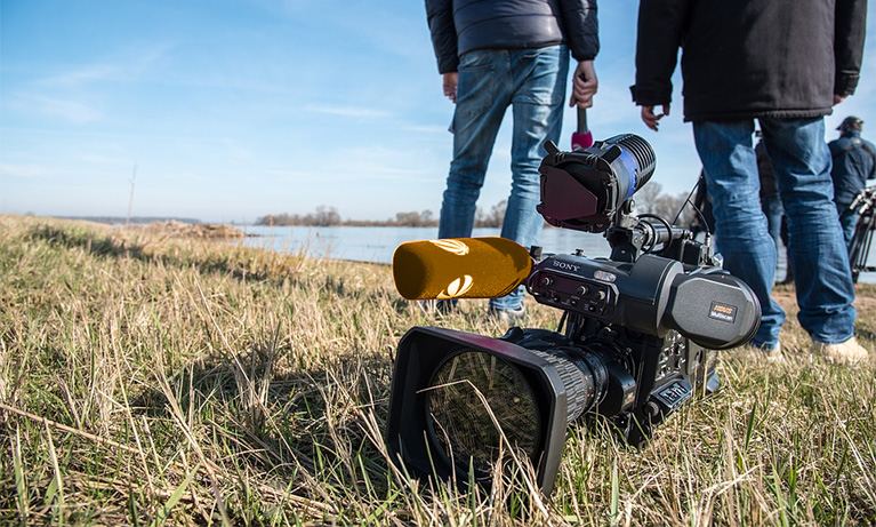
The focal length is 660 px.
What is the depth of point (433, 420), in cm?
75.5
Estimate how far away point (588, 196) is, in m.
0.73
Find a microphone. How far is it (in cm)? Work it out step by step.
Position in the image: (459, 268)
Edges: (393, 271), (531, 264)
Size in pixels = √((531 − 393)² + (271 − 264)²) = 138 px
Physical size ≈ 14.8 cm
Distance = focal length × physical size ÷ size in pixels = 660 × 14.8 ÷ 138 = 70.8 cm
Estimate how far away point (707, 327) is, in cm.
68.5
